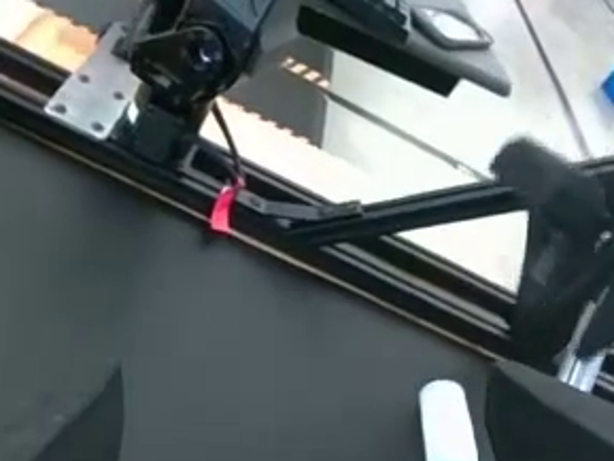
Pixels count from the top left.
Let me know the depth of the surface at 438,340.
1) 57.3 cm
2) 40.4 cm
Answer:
1)
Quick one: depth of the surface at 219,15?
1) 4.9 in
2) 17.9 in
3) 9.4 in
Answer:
2)
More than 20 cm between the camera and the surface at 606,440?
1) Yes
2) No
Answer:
2)
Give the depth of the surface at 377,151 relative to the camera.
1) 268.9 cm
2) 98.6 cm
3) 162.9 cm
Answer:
1)
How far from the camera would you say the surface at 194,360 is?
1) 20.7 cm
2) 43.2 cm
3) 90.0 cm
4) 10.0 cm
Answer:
2)
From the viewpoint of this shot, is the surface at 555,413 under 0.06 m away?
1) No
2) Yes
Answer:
1)
